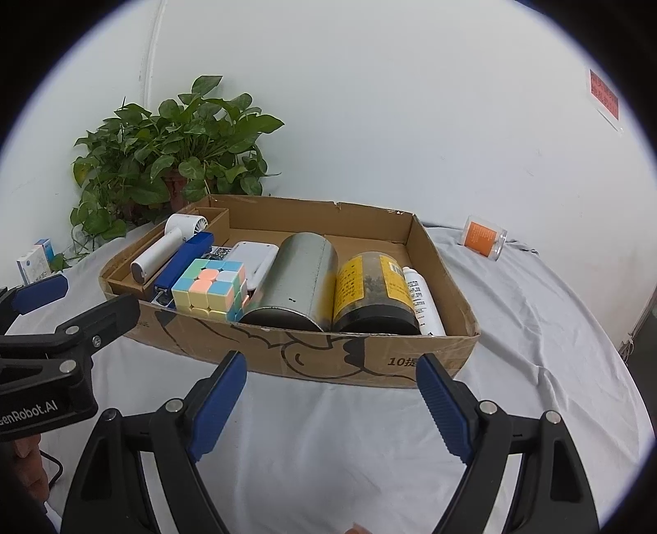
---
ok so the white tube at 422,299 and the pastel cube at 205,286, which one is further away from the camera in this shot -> the white tube
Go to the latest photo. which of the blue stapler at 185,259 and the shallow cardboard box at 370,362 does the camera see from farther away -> the blue stapler
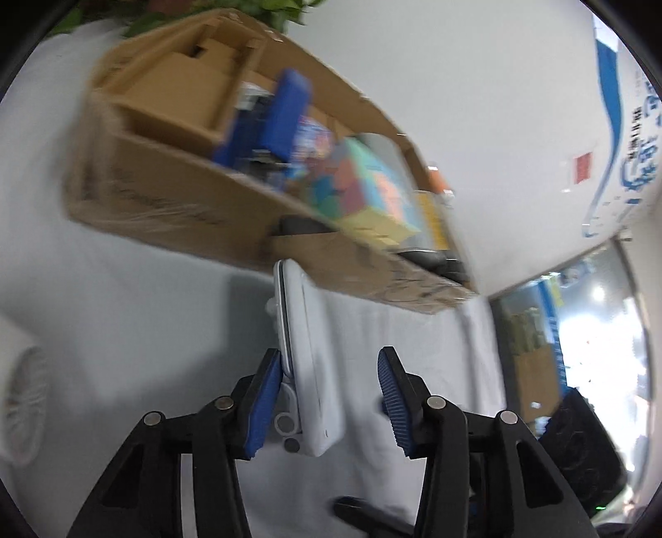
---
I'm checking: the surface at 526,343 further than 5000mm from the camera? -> no
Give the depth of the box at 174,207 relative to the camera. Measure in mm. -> 118mm
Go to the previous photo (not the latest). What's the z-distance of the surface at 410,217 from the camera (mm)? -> 473mm
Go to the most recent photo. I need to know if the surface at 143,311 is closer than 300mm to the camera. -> yes
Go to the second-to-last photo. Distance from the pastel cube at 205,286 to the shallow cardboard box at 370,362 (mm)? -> 156mm
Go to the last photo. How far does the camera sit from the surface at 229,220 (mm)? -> 137mm
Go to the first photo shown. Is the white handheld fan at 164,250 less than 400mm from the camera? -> yes
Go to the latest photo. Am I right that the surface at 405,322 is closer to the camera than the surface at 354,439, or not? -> no
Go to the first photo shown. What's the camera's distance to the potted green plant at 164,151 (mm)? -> 369mm
